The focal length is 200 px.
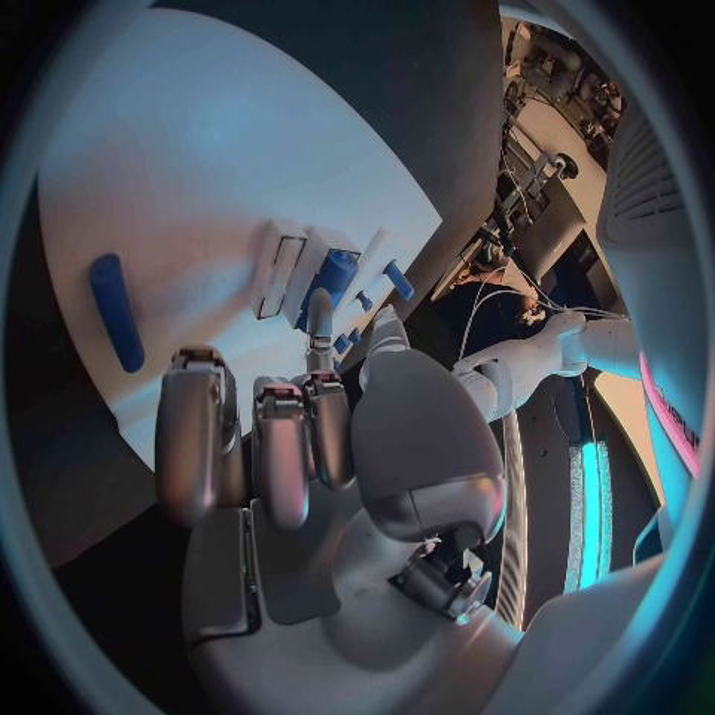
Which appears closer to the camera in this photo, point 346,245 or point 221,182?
point 221,182

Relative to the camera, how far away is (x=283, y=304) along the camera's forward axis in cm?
13.8

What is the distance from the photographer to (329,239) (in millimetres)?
125

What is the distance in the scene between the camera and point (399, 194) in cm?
15.6

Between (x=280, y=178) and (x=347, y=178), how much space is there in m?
0.047

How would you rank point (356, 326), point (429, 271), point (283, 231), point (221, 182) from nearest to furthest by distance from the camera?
point (221, 182)
point (283, 231)
point (356, 326)
point (429, 271)

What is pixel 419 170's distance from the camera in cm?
14.9

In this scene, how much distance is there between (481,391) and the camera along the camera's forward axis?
287 millimetres

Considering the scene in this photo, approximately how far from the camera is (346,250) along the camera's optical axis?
13.4 cm

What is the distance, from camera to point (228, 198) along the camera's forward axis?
70 mm

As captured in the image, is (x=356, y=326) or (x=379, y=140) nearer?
(x=379, y=140)

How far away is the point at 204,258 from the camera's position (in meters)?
0.081

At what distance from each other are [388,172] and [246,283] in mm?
121

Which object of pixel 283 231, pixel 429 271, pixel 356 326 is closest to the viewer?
pixel 283 231

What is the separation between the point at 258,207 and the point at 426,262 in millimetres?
389

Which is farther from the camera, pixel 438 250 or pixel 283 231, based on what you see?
pixel 438 250

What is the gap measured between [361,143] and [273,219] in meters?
0.064

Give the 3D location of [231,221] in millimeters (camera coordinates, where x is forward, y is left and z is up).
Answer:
(79, 59, 53)

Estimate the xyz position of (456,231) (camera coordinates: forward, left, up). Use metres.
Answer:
(0.383, -0.236, 0.226)

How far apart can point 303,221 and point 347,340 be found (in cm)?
20.0

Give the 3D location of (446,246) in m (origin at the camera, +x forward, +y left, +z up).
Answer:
(0.410, -0.219, 0.205)

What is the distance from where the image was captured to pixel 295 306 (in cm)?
14.5
